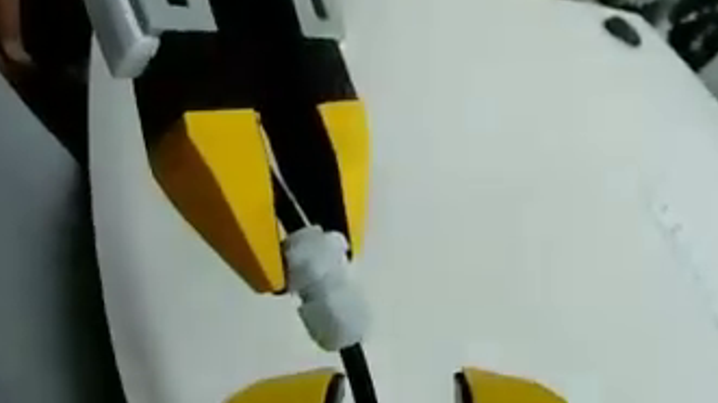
the gland @ (x=324, y=289), width
Use mm. A rough figure will do. 15 mm
I'd like the distance from the camera to the gland @ (x=324, y=289). Use mm. A rough figure will do. 110 mm
